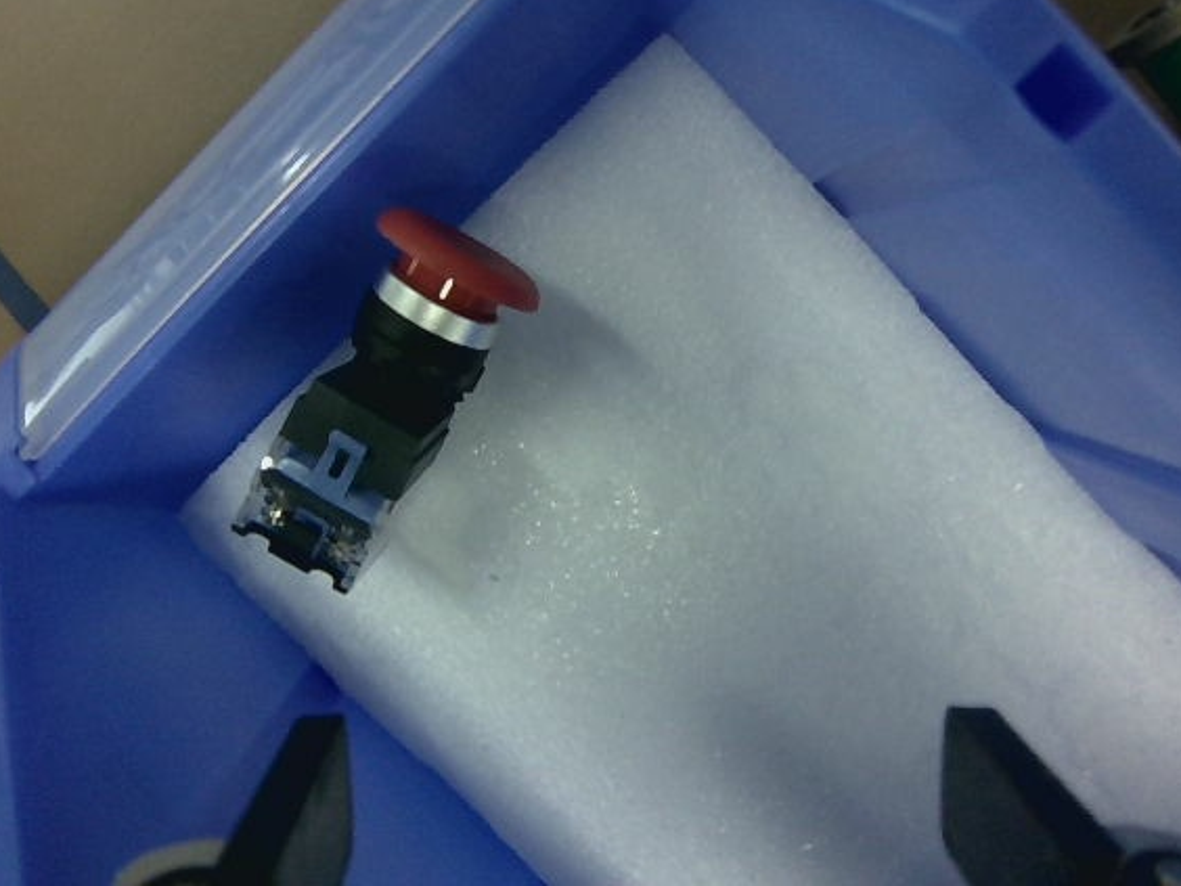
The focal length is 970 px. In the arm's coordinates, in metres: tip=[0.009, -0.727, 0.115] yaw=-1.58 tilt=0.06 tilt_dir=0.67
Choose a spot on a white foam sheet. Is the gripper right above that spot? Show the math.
White foam sheet: pixel (769, 512)
Where the gripper would land: (628, 599)
Gap right in the picture ≈ 0.035 m
Gap up in the picture ≈ 0.021 m
Picture right, in the arm's axes = (cos(yaw), sin(yaw)) = (cos(-1.58), sin(-1.58)) = (-0.009, -1.000)
Picture up, in the arm's axes = (-sin(yaw), cos(yaw)) = (1.000, -0.009)
Move = gap right × picture right + gap up × picture up = 0.035 × (-0.009, -1.000) + 0.021 × (1.000, -0.009) = (0.021, -0.035) m
Target = tip + move = (0.009, -0.727) + (0.021, -0.035) = (0.030, -0.762) m
Distance to move = √(0.021² + (-0.035)²) = 0.041 m
Lined up (within 0.02 m)? 0.041 ≥ 0.02, so no
